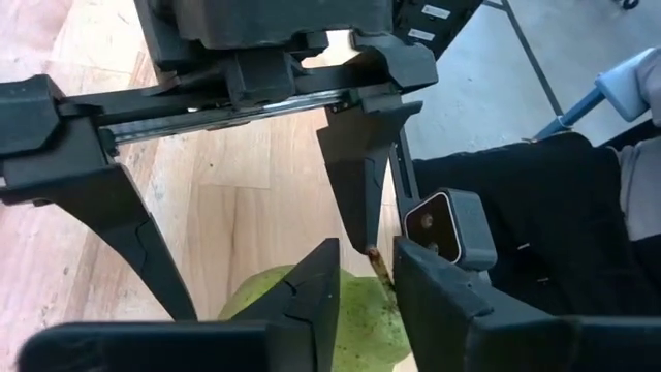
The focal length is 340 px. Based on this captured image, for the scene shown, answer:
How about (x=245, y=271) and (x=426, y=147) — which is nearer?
(x=245, y=271)

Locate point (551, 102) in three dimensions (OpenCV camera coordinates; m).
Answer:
(1.223, -0.487, 1.861)

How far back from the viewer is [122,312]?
15.4 centimetres

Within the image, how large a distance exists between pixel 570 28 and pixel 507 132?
4.917 feet

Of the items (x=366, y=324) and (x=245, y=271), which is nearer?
(x=366, y=324)

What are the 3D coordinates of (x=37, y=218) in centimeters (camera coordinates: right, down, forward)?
(-14.5, 1.4, 16.3)

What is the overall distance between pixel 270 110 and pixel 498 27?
2.473 meters

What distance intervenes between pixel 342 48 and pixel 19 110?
10.24 inches

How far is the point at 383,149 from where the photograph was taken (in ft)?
0.505

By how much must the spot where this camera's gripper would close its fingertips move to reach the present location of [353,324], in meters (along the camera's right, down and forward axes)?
(-0.003, 0.029, 0.008)

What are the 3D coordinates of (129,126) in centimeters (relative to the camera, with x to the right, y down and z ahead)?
(-6.6, -2.0, 10.7)

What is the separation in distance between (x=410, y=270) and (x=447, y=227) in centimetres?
10.5

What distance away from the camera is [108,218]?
0.095 meters

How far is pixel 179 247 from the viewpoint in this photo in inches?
6.97

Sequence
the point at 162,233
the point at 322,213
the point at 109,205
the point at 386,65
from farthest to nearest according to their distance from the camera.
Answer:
the point at 322,213
the point at 162,233
the point at 386,65
the point at 109,205

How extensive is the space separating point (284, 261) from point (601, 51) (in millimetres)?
3126

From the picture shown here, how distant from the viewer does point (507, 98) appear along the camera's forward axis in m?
1.755

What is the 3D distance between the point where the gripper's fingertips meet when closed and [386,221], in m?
0.121

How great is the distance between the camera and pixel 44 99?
0.082 m

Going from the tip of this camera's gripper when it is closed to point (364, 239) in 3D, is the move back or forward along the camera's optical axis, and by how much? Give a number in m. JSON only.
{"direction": "forward", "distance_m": 0.057}

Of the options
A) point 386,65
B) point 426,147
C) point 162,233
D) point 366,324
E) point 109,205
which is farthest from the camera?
point 426,147

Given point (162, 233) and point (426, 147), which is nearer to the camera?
point (162, 233)

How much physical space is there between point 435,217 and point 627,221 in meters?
0.485

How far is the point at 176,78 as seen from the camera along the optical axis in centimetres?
10.9

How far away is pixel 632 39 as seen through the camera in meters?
2.645

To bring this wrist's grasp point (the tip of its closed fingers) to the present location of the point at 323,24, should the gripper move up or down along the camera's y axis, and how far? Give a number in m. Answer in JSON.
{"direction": "up", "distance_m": 0.058}

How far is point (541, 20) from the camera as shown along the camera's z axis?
91.80 inches
